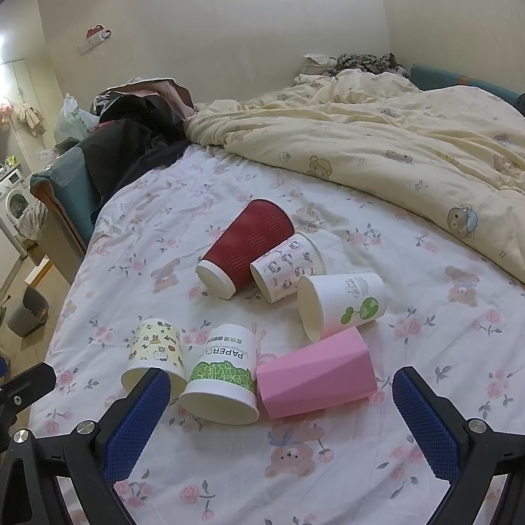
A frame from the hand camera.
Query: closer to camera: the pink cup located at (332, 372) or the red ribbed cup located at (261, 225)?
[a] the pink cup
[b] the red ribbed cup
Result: a
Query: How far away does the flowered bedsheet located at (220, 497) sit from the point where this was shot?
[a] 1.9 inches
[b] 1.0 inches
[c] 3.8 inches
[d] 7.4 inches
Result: d
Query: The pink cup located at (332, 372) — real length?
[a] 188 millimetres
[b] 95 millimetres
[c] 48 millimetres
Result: b
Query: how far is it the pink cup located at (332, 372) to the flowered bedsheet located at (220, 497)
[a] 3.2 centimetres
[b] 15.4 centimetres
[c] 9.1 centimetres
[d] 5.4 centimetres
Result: b
